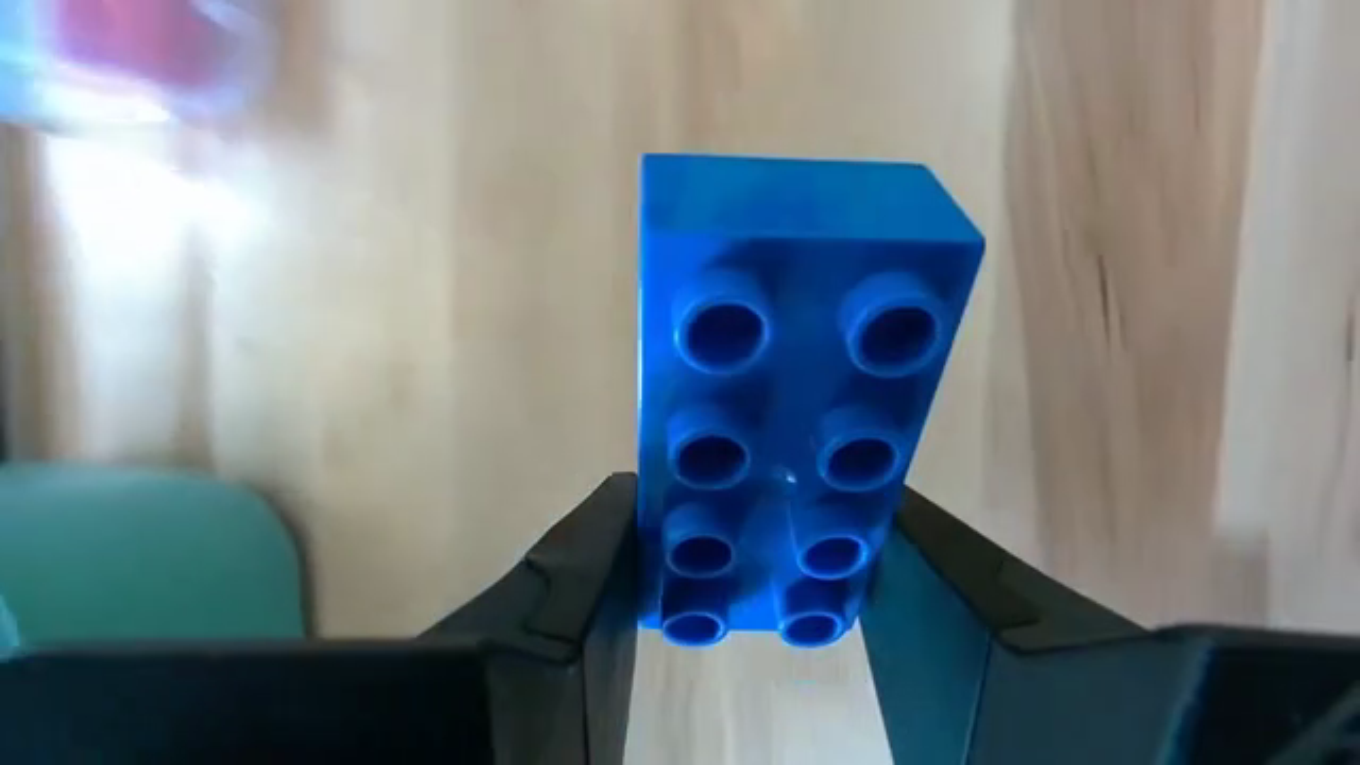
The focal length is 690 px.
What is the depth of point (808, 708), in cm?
17.2
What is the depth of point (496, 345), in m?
0.19
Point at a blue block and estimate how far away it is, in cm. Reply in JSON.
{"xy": [810, 264], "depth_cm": 6.5}
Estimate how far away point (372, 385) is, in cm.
19.9
